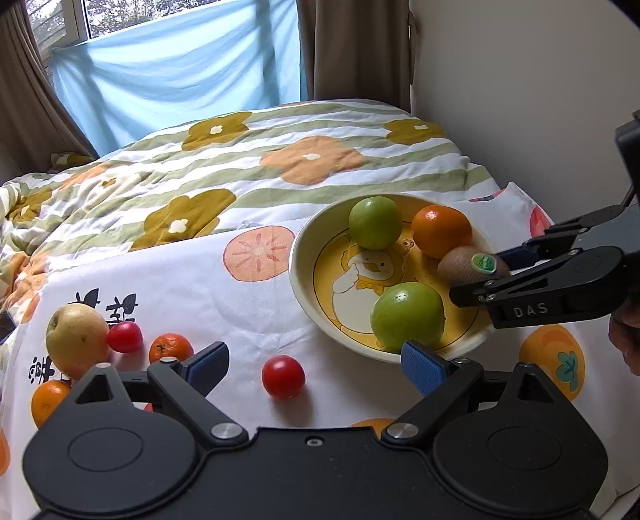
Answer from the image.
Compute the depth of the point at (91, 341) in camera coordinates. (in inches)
8.2 inches

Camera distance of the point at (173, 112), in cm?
124.2 centimeters

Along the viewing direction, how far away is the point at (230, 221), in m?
0.627 meters

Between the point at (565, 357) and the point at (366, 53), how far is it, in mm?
1448 millimeters

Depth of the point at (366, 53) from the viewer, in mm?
1106 millimeters

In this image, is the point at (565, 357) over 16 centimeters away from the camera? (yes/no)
yes

